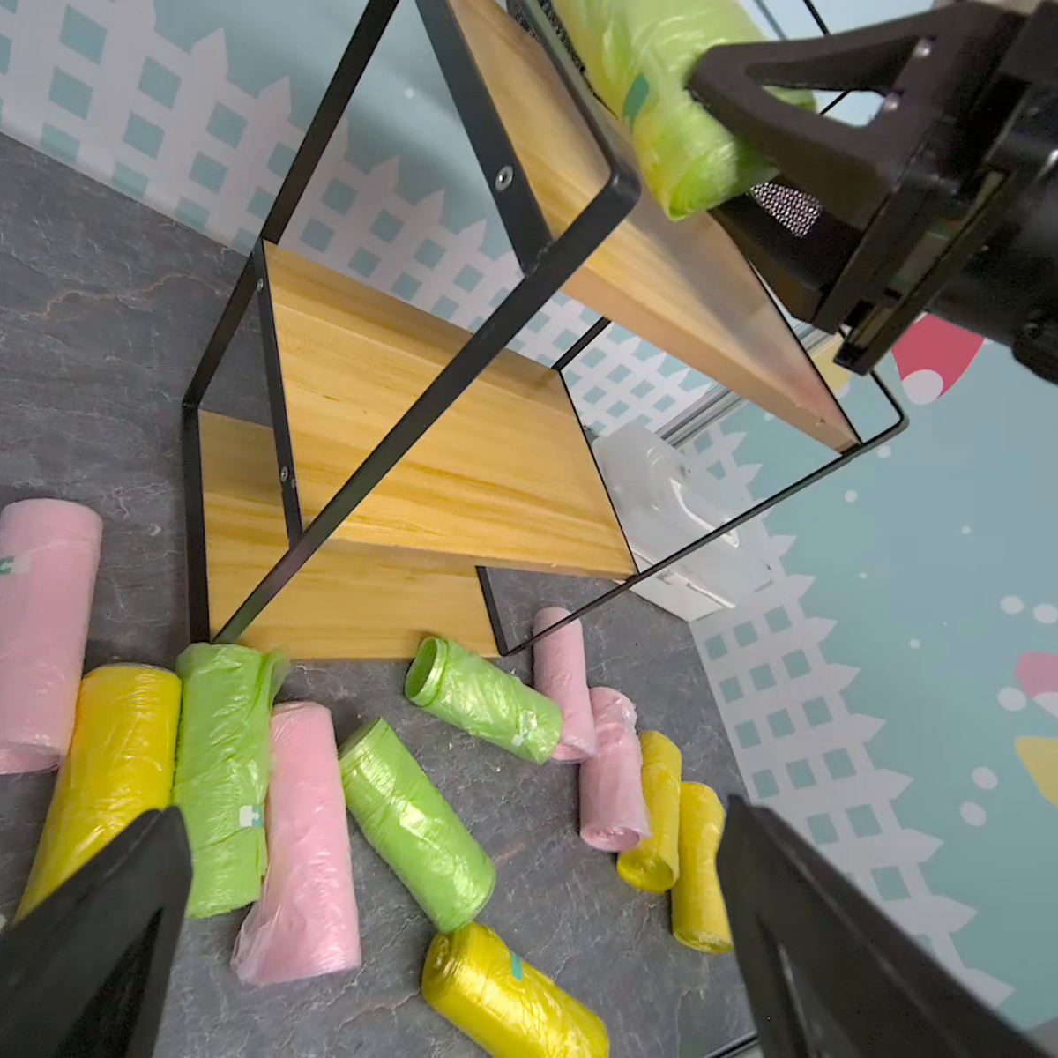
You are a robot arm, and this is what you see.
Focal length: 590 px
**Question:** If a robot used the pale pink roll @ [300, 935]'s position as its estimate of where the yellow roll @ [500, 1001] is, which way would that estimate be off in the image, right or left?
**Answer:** Left.

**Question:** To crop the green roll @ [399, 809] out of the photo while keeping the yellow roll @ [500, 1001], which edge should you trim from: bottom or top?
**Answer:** Top.

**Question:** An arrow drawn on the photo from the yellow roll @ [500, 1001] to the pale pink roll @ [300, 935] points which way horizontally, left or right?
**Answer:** Left.

